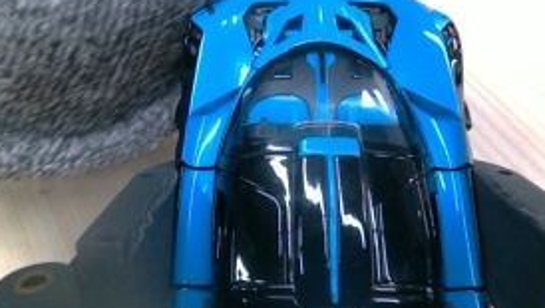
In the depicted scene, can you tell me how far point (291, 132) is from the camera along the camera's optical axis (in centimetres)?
8.1

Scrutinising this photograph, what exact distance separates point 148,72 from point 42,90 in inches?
1.06

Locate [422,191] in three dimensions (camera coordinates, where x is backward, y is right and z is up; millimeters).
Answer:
(-78, 27, -7)

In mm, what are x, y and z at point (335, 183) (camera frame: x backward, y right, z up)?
(-76, 11, -5)

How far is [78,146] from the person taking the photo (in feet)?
0.426

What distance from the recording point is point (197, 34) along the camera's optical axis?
92mm

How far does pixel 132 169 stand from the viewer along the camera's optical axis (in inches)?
6.61

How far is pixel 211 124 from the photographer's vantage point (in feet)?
0.274

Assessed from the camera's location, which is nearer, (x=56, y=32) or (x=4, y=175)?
(x=56, y=32)

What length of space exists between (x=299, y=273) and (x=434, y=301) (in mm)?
24

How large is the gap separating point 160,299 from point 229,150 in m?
0.029

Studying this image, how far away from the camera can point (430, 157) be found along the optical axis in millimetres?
80

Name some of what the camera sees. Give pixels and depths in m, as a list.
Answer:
- blue toy car [329, 154]: 0.078 m
- sock [40, 52]: 0.105 m

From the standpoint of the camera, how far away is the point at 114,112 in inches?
5.01

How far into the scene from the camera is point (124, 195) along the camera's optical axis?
0.077 m

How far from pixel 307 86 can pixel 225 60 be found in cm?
1.8

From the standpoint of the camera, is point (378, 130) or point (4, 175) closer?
point (378, 130)

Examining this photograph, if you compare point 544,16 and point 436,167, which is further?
point 544,16
